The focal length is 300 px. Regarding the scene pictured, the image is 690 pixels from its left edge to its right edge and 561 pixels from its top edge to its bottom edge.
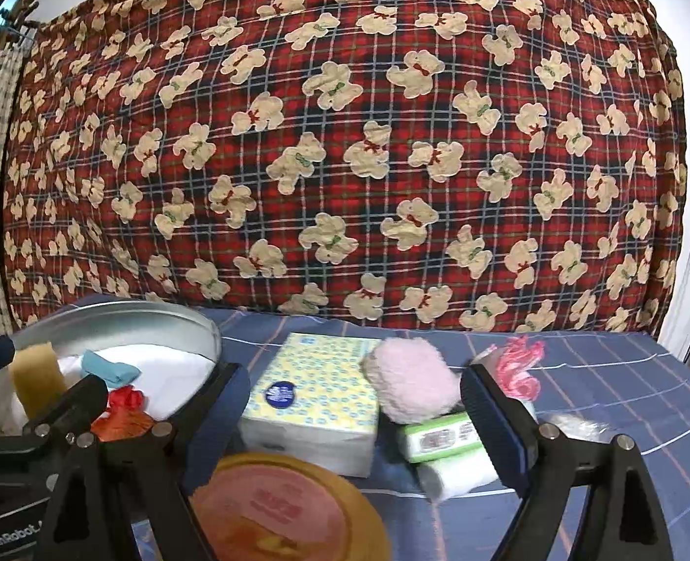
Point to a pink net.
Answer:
(521, 369)

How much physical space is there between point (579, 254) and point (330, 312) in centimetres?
41.9

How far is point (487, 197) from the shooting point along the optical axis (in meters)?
0.374

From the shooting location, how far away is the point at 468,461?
16.2cm

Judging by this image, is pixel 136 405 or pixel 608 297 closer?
pixel 136 405

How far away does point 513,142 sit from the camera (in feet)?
1.130

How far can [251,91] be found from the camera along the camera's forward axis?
33.8 cm

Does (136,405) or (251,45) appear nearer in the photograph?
(136,405)

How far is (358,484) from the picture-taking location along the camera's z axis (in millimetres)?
176

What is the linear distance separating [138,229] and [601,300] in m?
0.810

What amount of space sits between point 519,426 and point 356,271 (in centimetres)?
35.5

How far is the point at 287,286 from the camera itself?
42.9 cm

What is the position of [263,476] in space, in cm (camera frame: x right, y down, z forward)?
(-4.2, 10.0, 12.7)

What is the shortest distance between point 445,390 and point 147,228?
0.469 m

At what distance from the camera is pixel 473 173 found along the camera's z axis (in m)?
0.364

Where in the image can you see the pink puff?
(411, 378)

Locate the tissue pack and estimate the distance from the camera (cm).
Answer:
(311,392), 20.0 cm

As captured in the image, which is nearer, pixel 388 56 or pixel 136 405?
pixel 136 405

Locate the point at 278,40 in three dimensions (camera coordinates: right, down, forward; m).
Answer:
(-0.098, -0.343, 0.322)

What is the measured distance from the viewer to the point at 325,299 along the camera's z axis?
1.434 feet
